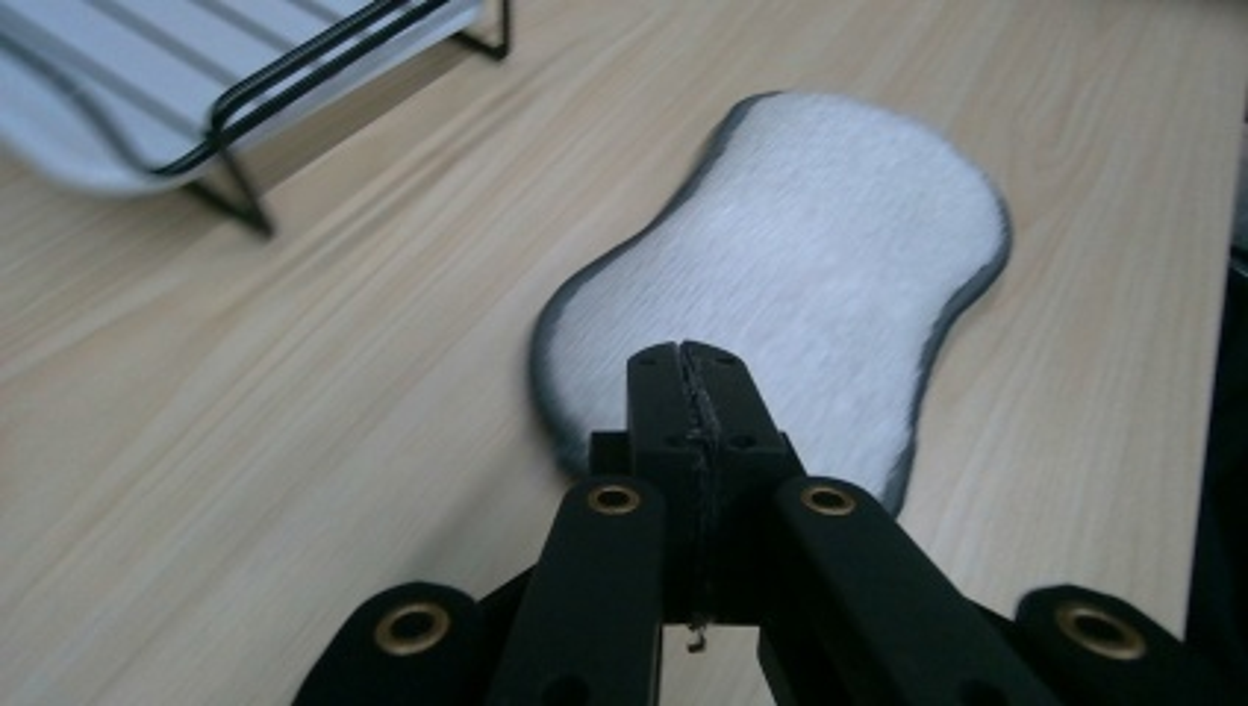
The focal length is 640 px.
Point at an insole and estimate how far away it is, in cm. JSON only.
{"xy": [813, 260], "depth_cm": 19.0}
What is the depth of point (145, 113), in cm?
15.4
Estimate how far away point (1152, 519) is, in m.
0.170
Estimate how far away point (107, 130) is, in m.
0.145
